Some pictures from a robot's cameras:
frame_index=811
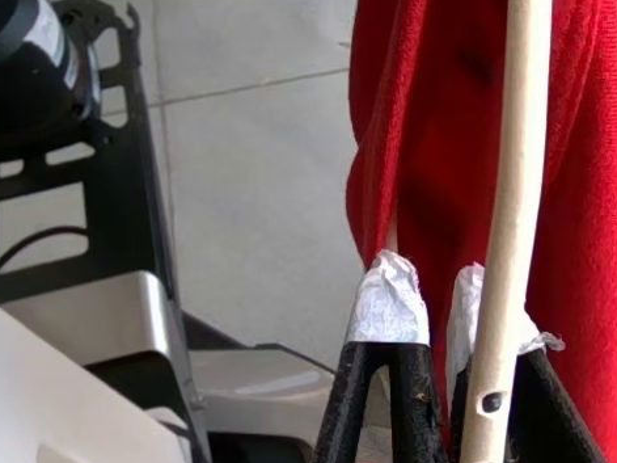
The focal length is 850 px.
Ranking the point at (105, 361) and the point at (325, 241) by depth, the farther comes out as the point at (325, 241).
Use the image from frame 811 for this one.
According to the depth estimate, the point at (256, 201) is 1102 millimeters from the camera.
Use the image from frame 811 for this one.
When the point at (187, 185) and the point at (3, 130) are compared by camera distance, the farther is the point at (187, 185).
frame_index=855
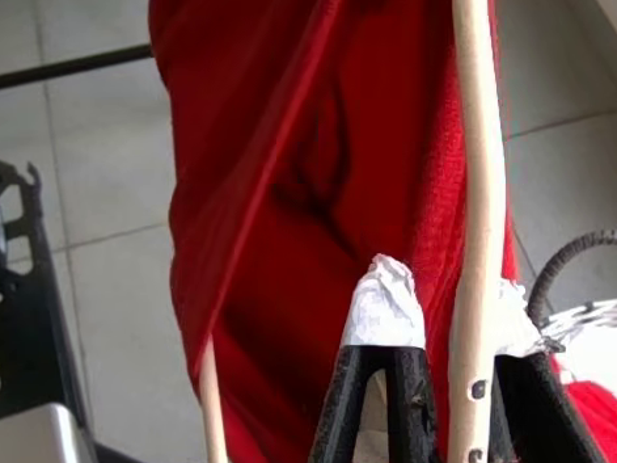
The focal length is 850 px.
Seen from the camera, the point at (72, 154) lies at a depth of 1348 millimeters.
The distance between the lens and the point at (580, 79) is 1331 millimeters.
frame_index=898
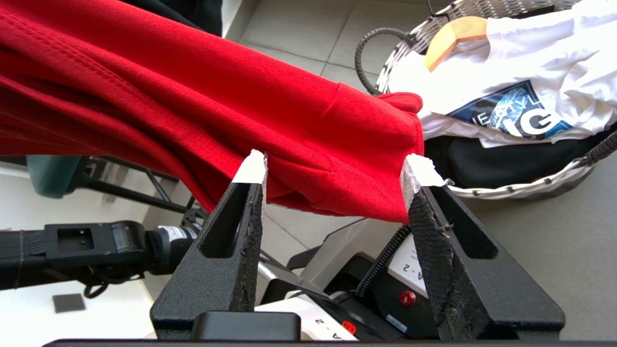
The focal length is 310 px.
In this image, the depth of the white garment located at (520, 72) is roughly 444 millimeters.
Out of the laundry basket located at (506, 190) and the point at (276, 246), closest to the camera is the laundry basket located at (506, 190).
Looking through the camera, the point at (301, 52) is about 1250 millimeters away.
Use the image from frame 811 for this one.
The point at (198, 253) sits 1077 millimeters from the camera.
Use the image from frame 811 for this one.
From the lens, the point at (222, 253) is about 1072 millimeters away.
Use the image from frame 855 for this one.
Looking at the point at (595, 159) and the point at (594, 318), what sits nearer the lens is the point at (594, 318).
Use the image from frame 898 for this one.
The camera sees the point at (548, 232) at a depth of 665 millimeters.
